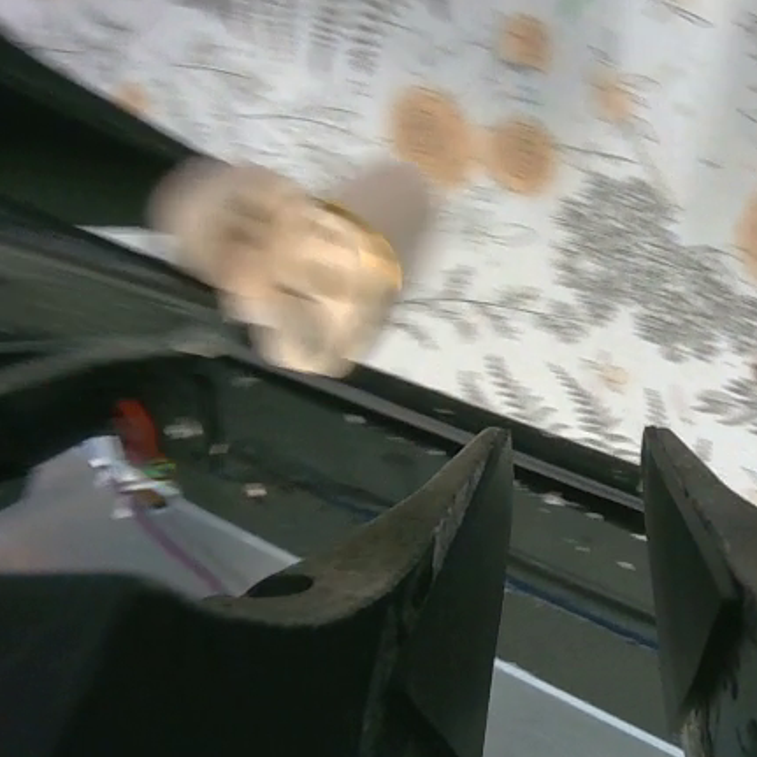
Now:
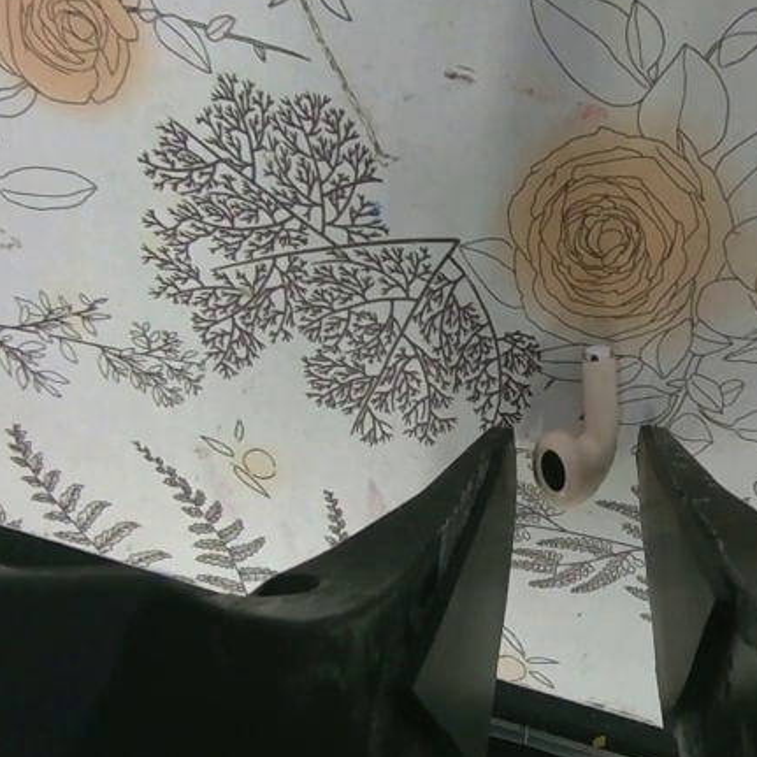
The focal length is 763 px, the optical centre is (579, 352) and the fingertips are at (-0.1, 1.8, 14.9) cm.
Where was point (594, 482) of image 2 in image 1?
out of view
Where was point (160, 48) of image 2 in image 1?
[563, 162]
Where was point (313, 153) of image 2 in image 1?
[638, 208]
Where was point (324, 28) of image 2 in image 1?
[643, 146]
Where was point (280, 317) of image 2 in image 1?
[623, 294]
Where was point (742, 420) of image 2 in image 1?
out of view
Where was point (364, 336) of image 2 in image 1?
[668, 302]
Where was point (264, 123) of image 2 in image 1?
[612, 194]
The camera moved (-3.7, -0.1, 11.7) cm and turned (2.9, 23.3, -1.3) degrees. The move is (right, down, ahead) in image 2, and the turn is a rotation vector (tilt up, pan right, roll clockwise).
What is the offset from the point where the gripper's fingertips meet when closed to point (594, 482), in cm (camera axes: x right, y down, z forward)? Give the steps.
In image 1: out of view, so can't triangulate
Depth ~ 15.2 cm
Right of the camera = (x - centre x) * depth / focal length = (594 - 579) * 15.2 / 763 = 0.3 cm
Down from the camera = (y - centre y) * depth / focal length = (482 - 352) * 15.2 / 763 = 2.6 cm
From the fingertips = (right, down, depth) - fingertips = (0.3, 2.6, 15.2) - (-0.1, 1.8, 14.9) = (0.4, 0.8, 0.3) cm
If I closed now, would that point be between the fingertips? yes
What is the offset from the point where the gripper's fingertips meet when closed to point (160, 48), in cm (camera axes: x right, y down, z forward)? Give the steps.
In image 1: (563, 162)
Lens distortion: small
With the camera's turn undone = (563, 162) rotated by (-2.9, -23.3, 1.3) degrees = (238, 183)
Disparity in y = 183 - 48 = 135 px
Pixels from centre = 183 - 352 = -169 px
Depth = (focal length * move down - pixels from centre * move ahead) / disparity = (763 * (-0.1) - (-169) * 11.7) / 135 = (-76.3 - (-1977.3)) / 135 = 1901 / 135 = 14.1 cm
Right of the camera ~ -7.9 cm
Down from the camera ~ -5.7 cm
From the fingertips = (right, down, depth) - fingertips = (-7.9, -5.7, 14.1) - (-0.1, 1.8, 14.9) = (-7.8, -7.5, -0.8) cm
If I closed now, would that point be between the fingertips? no
